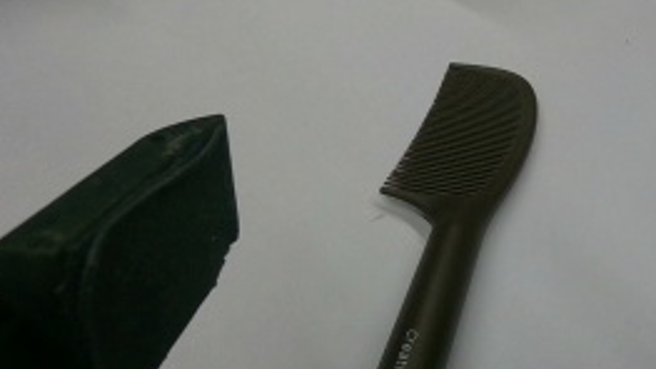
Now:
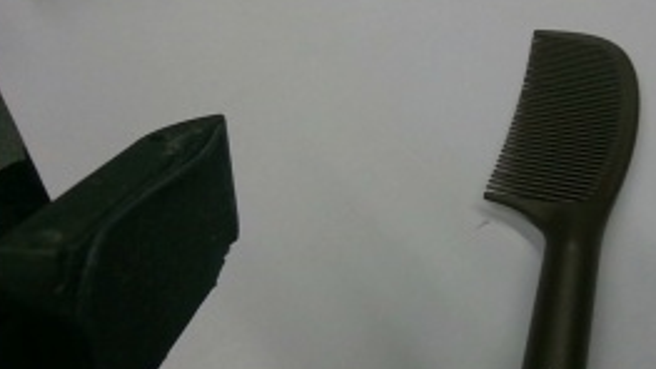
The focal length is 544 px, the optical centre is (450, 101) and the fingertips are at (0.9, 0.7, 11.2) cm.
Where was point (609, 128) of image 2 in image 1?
[505, 138]
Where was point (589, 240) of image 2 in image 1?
[472, 227]
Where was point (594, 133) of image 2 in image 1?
[490, 142]
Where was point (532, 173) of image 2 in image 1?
[427, 173]
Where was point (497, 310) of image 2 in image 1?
[379, 290]
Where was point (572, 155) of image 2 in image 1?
[467, 159]
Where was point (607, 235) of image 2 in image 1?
[493, 226]
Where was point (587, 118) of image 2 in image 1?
[485, 130]
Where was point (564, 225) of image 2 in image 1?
[450, 213]
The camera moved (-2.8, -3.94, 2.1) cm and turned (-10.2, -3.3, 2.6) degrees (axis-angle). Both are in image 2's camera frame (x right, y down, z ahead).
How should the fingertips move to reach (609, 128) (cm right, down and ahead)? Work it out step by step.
Same point in image 1: (505, 138)
Lens distortion: small
Corrected for the turn = (505, 138) rotated by (10.2, 3.3, -2.6) degrees = (537, 37)
Parallax in y = 37 - 128 = -91 px
Pixels from centre = 37 - 101 = -64 px
Depth = (focal length * move down - pixels from centre * move ahead) / parallax = (544 * (-3.94) - (-64) * 2.1) / (-91) = (-2143.36 - (-134.4)) / (-91) = -2008.96 / (-91) = 22.1 cm
Right of the camera = (x - centre x) * depth / focal length = (609 - 450) * 22.1 / 544 = 6.5 cm
Down from the camera = (y - centre y) * depth / focal length = (128 - 101) * 22.1 / 544 = 1.1 cm
From the fingertips = (right, down, depth) - fingertips = (6.5, 1.1, 22.1) - (0.9, 0.7, 11.2) = (5.6, 0.4, 10.9) cm
Between the fingers? no
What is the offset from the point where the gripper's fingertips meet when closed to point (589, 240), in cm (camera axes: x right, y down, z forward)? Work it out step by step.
Same point in image 1: (472, 227)
Lens distortion: small
Corrected for the turn = (472, 227) rotated by (10.2, 3.3, -2.6) degrees = (506, 127)
Parallax in y = 127 - 240 = -113 px
Pixels from centre = 127 - 101 = 26 px
Depth = (focal length * move down - pixels from centre * move ahead) / parallax = (544 * (-3.94) - 26 * 2.1) / (-113) = (-2143.36 - 54.6) / (-113) = -2197.96 / (-113) = 19.5 cm
Right of the camera = (x - centre x) * depth / focal length = (589 - 450) * 19.5 / 544 = 5.0 cm
Down from the camera = (y - centre y) * depth / focal length = (240 - 101) * 19.5 / 544 = 5.0 cm
From the fingertips = (right, down, depth) - fingertips = (5.0, 5.0, 19.5) - (0.9, 0.7, 11.2) = (4.1, 4.3, 8.3) cm
Between the fingers? no
